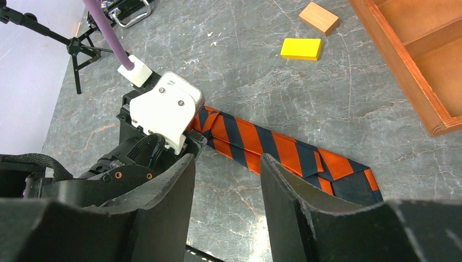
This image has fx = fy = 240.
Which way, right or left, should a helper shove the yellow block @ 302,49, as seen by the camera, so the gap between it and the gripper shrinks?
left

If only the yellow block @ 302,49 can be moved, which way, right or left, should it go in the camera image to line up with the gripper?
left

